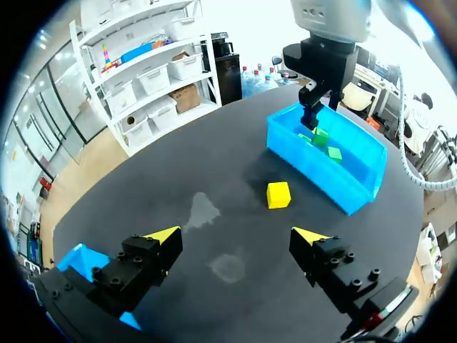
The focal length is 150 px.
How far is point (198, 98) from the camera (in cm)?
150.5
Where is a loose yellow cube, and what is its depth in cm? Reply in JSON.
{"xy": [278, 195], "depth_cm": 21.2}
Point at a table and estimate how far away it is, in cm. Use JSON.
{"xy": [143, 172], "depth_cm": 29.9}
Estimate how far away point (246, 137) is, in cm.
33.8
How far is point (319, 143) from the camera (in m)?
0.293
